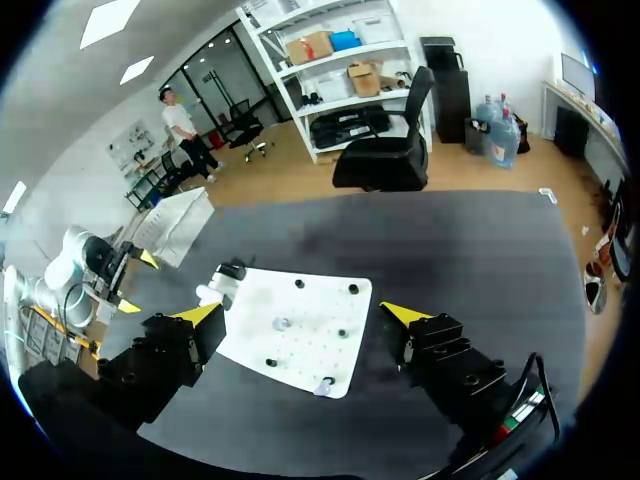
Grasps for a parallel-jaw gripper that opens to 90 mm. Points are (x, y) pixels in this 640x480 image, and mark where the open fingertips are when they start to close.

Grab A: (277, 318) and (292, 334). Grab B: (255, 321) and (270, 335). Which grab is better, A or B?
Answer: A

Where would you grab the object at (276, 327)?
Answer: [[281, 342], [287, 310]]

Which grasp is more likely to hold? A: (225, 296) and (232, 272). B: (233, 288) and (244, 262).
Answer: B

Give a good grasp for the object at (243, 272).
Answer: [[229, 283], [239, 264]]

